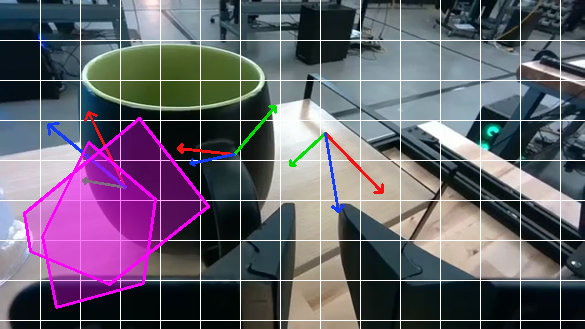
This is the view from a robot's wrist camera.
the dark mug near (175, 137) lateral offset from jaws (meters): left: 0.061
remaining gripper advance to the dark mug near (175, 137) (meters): 0.026
